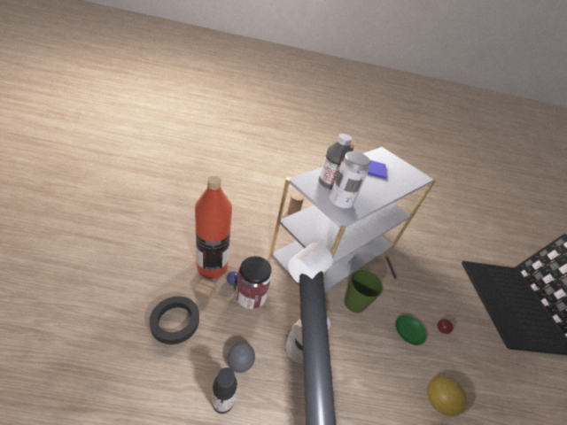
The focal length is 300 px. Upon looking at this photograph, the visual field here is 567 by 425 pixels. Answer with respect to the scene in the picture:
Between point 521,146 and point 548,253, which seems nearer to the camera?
point 548,253

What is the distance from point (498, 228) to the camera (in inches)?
49.59

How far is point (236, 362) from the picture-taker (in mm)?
640

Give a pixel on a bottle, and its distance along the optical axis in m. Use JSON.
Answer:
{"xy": [334, 160], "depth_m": 0.696}

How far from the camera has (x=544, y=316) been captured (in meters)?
0.931

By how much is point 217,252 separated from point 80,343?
353 millimetres

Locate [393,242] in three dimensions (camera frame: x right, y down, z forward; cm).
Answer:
(38.5, 10.3, 104.9)

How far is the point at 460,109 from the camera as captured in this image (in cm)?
238.6

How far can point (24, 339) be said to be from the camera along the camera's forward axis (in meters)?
0.650

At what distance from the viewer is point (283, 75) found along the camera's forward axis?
7.399 feet

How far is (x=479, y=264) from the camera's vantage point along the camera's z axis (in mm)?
1060

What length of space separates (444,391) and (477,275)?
50.6 centimetres

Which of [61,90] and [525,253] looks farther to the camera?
[61,90]

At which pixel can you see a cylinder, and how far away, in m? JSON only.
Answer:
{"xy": [295, 203], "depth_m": 1.042}

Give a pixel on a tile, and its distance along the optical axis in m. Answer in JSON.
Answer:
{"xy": [377, 169], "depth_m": 0.844}

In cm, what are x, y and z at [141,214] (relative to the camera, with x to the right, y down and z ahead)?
(-46.1, 0.7, 97.6)

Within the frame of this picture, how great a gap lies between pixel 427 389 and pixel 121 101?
5.640 ft

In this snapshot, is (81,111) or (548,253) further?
(81,111)

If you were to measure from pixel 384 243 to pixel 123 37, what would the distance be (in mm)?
2449

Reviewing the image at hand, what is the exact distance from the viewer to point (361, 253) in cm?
100.2

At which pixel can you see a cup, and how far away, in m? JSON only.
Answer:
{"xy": [365, 287], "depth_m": 0.856}
